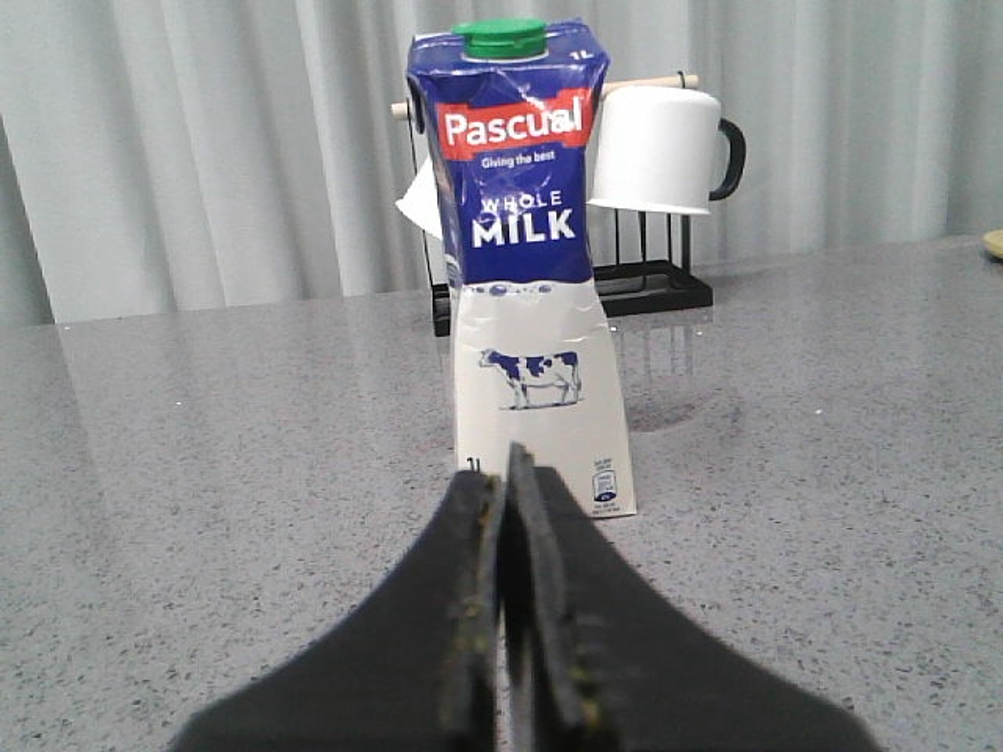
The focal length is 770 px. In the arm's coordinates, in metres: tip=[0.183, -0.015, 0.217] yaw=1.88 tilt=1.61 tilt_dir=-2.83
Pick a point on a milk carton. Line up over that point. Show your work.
Milk carton: pixel (530, 267)
Going straight down, the gripper lands: below the image
Error right in the image ≈ 0.012 m
Error up in the image ≈ 0.173 m
Image right, in the arm's axes = (cos(yaw), sin(yaw)) = (cos(1.88), sin(1.88)) = (-0.304, 0.953)
Image up, in the arm's axes = (-sin(yaw), cos(yaw)) = (-0.953, -0.304)
Move = error right · image right + error up · image up = 0.012 · (-0.304, 0.953) + 0.173 · (-0.953, -0.304) = (-0.169, -0.041) m
New position = tip + move = (0.183, -0.015) + (-0.169, -0.041) = (0.014, -0.056) m
Length of the move = √((-0.169)² + (-0.041)²) = 0.174 m
Already lined up (within 0.02 m)? 0.174 ≥ 0.02, so no
